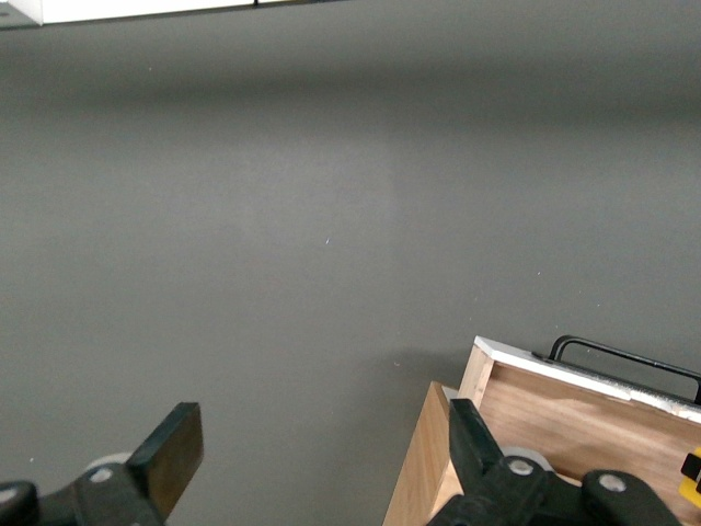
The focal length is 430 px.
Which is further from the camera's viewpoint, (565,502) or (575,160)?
(575,160)

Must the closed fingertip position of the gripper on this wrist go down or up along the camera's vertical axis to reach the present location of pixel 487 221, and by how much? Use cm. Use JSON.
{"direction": "up", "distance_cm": 12.7}

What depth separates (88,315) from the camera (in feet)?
2.140

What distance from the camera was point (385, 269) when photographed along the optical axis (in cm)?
61.6

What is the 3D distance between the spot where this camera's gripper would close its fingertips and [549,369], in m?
0.320

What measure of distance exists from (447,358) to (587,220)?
277mm

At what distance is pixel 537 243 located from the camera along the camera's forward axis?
1.966 ft

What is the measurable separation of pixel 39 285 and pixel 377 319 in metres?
0.528

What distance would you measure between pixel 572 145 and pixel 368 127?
287mm

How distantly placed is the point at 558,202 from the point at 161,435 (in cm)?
59.9

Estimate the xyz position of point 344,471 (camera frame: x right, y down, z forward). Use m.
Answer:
(-0.014, 0.305, 0.631)

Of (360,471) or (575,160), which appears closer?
(575,160)

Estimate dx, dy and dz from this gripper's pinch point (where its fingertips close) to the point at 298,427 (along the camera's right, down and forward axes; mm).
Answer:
(-73, 178, 470)

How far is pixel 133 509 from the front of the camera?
0.089 m

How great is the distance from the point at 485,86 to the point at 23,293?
76.6 centimetres

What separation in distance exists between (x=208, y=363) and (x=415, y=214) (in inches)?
14.99

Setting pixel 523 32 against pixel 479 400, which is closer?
pixel 479 400

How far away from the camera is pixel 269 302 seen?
0.630 metres

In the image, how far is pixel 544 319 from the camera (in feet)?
1.977

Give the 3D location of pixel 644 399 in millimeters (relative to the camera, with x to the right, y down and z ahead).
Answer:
(294, 133, 425)

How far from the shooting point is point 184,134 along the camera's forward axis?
63.1 centimetres

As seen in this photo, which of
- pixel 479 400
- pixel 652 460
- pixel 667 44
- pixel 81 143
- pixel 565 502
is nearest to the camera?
pixel 565 502

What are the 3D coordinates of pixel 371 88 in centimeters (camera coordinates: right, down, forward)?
(2.6, -25.8, 60.9)

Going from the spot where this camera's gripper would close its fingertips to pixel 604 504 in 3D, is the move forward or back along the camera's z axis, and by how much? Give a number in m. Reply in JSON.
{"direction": "back", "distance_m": 0.073}

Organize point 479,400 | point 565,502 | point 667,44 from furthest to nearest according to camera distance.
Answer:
point 667,44 → point 479,400 → point 565,502

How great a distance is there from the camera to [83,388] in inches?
25.87

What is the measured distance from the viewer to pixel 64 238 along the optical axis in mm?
651
